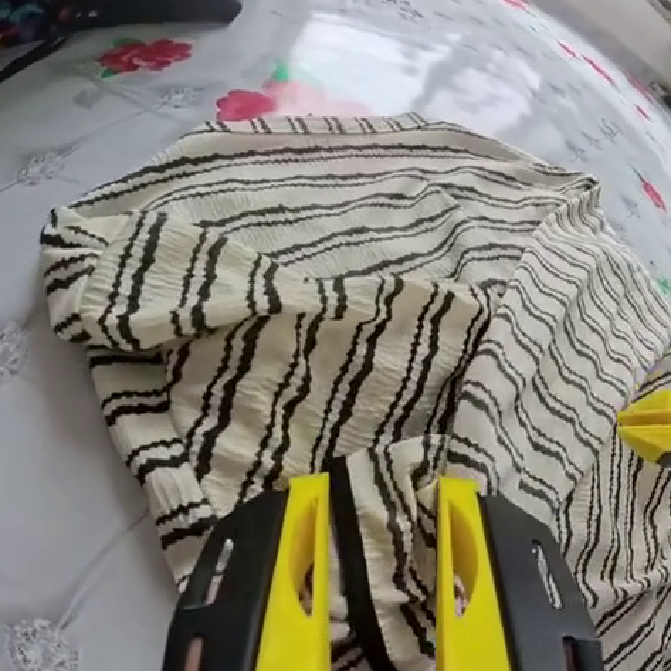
> Depth of point (126, 256) from the viewer, in mm? Reply in plain English.
Somewhere near 187 mm.
> In this picture, how far from the camera is point (212, 290), in mm? Reply in plain English.
Around 198 mm.
> Report the point-to-point distance between point (664, 356) and point (358, 145). Give it in mm. Reply in plain English.
Close to 377 mm.
> How far apart are point (212, 290) and point (619, 317) in real space, point to point, in mm? Reply in plain English.
Looks like 356 mm.
> Tell me: point (664, 356) or point (173, 504), which is nearer the camera? Reply in plain English.
Closer: point (173, 504)
> When you look at this photo, can you tell me which of the two, point (582, 548) or point (358, 145), is positioned farther away from the camera that took it? Reply in plain English.
Point (358, 145) is further.
